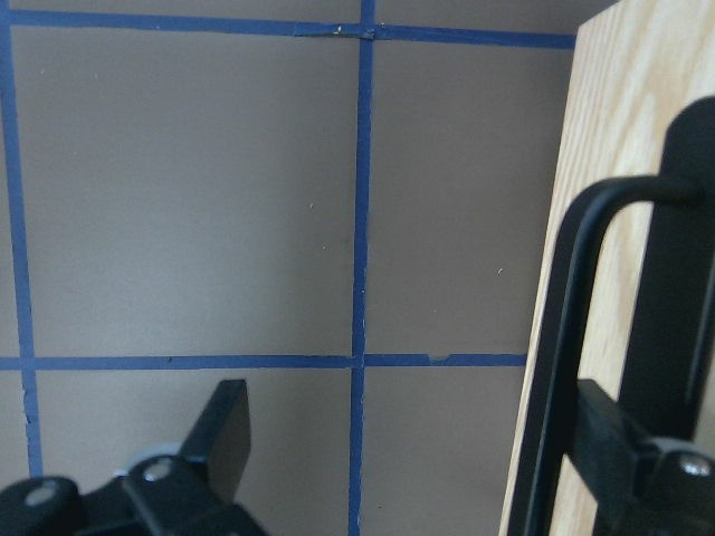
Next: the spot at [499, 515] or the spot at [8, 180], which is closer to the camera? the spot at [8, 180]
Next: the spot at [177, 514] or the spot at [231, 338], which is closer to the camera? the spot at [177, 514]
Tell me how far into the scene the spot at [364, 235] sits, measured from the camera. 38.5 cm
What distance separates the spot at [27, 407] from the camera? 38.5 cm
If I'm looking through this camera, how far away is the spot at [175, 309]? 38.3 cm
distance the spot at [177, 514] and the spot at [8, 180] 36.7 cm
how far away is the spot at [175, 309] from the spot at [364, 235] 14.9 cm
